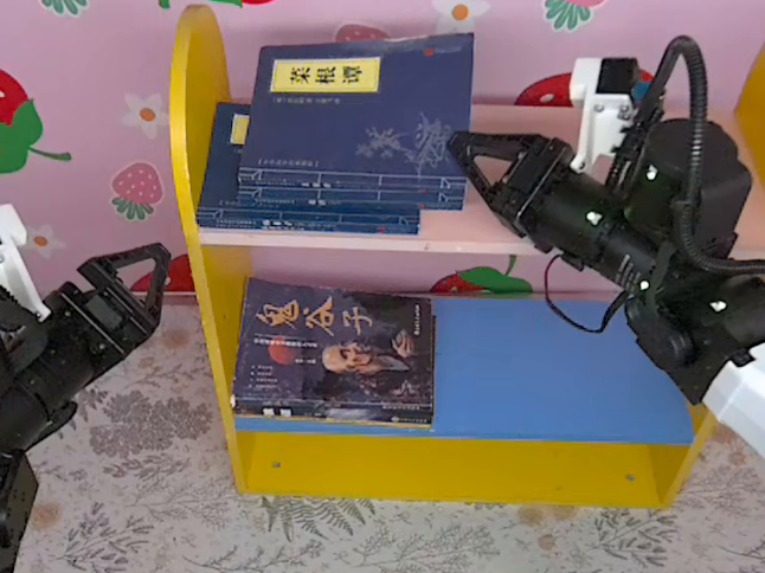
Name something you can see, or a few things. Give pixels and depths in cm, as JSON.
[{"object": "dark portrait cover book", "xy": [307, 351], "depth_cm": 93.3}]
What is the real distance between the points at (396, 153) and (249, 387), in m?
0.315
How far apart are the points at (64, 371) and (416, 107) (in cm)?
34.8
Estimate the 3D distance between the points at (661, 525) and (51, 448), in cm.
74.9
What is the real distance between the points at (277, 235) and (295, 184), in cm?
4.4
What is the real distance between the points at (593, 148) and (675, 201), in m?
0.141
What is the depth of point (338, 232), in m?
0.711
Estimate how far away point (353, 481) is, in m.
1.027
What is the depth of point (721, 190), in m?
0.524
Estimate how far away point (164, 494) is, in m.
1.039
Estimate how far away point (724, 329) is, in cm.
55.1
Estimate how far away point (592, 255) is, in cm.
62.3
